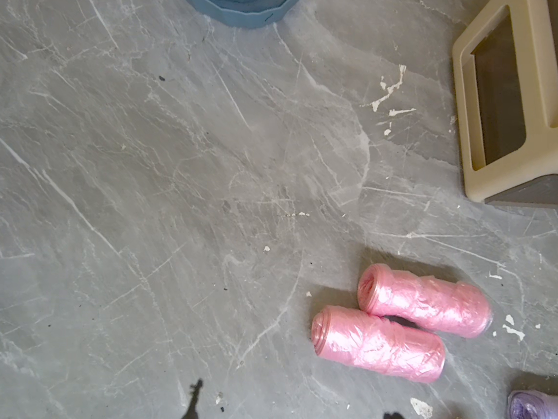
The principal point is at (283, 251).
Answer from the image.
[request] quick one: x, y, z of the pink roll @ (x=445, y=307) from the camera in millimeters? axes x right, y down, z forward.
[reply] 124, 44, 257
